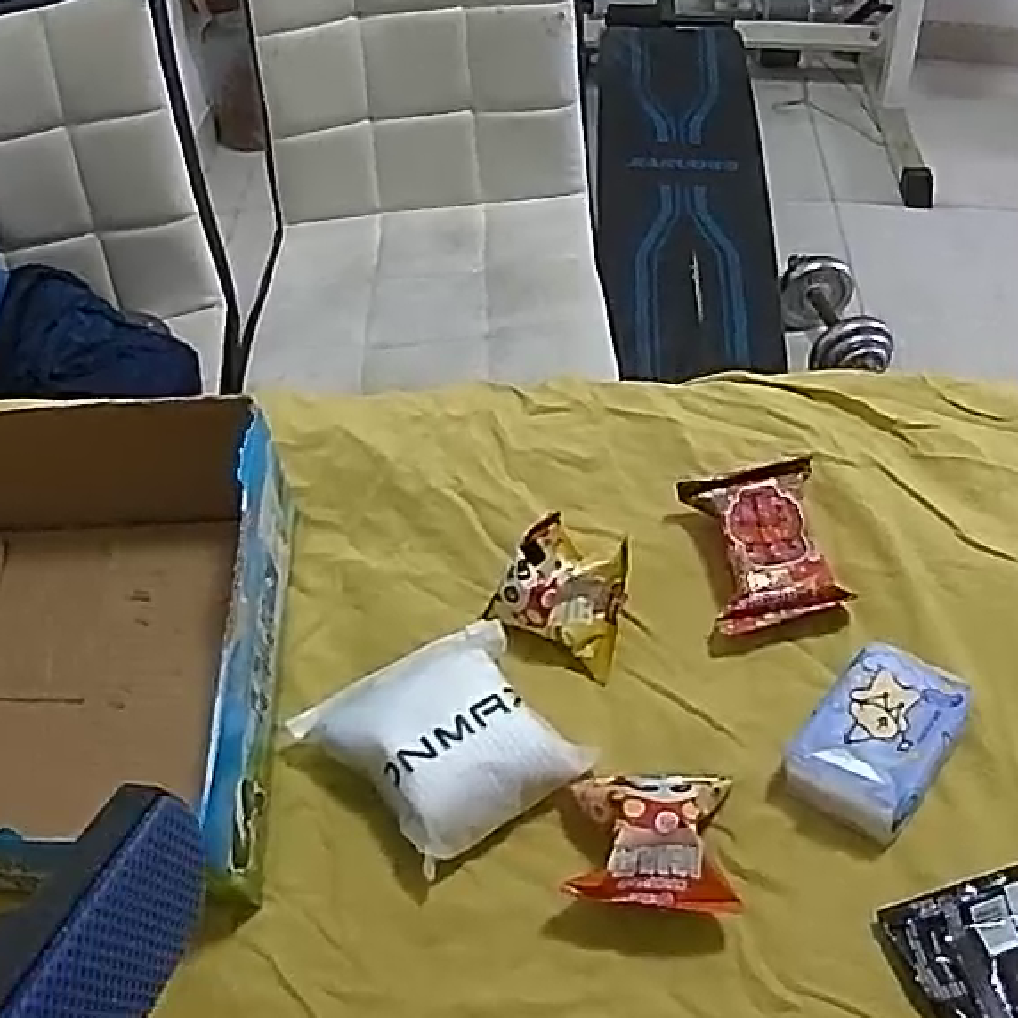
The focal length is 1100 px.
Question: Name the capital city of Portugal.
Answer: Lisbon

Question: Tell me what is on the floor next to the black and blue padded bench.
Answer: A metal dumbbell is on the floor next to the bench.

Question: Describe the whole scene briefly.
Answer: Several small packets, a white pouch and an open cardboard box sit on a surface covered with a yellow cloth. Behind it are white quilted chairs and some exercise equipment on a tiled floor.

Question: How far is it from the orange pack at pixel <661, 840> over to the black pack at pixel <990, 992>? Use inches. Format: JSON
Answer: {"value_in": 6.9}

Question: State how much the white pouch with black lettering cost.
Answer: Can't tell from the photo.

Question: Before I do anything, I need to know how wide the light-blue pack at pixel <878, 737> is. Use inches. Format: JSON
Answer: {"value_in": 2.8}

